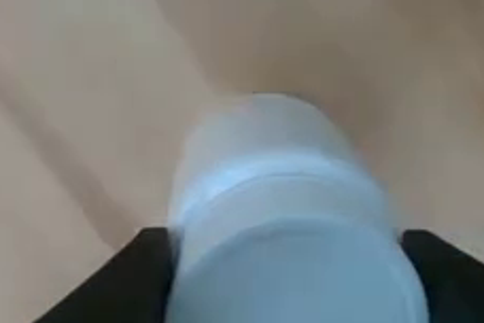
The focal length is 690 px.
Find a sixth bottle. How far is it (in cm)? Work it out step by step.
Pixel: (296, 292)
Edge pixels: (175, 274), (417, 274)
Apparent span = 417 - 175 = 242 px
Actual span: about 3.1 cm
Depth = focal length * actual span / apparent span = 690 * 3.1 / 242 = 8.8 cm
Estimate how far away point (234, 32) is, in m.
0.17
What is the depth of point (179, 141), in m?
0.17
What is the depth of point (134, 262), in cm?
9.2
